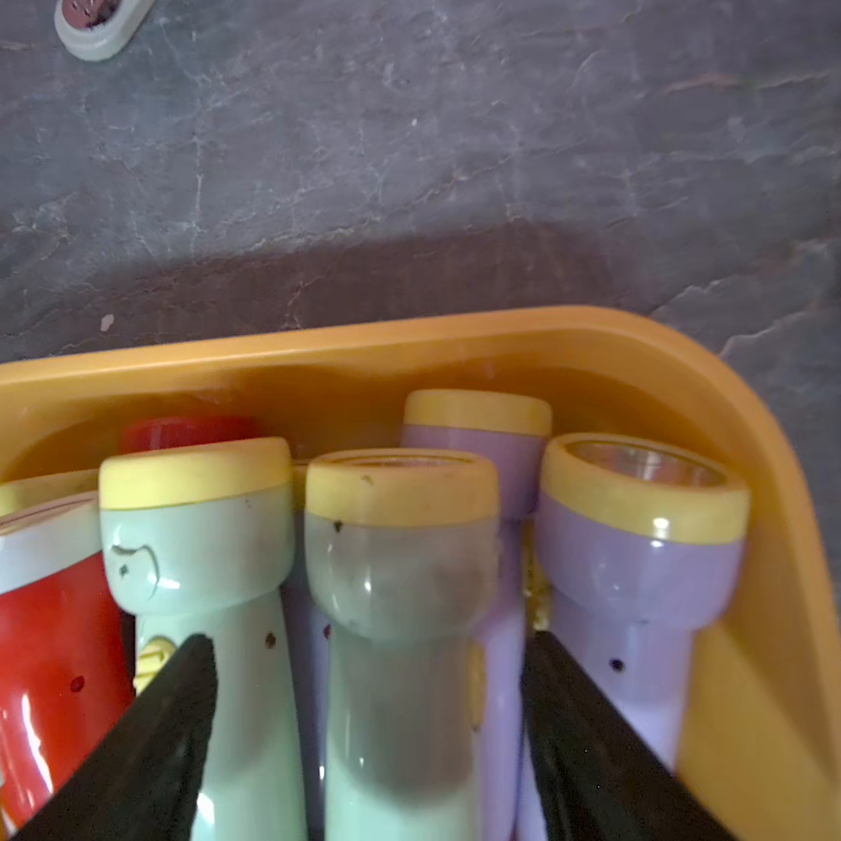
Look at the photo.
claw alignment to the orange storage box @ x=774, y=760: 94 mm right / 36 mm down
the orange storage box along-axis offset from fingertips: 6 mm
